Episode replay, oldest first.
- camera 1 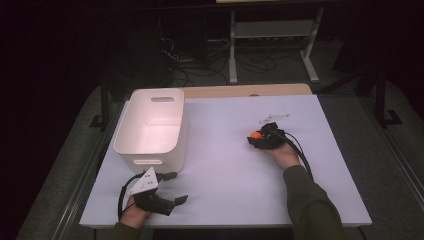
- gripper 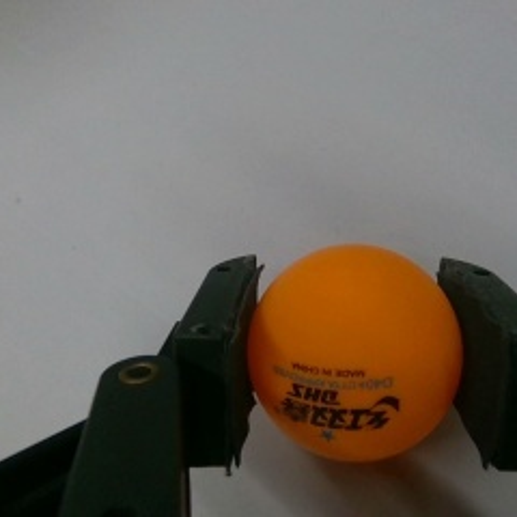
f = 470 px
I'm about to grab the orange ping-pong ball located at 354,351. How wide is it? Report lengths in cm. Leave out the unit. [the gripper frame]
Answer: 3.2
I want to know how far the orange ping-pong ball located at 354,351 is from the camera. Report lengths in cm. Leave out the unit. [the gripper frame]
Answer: 6.2
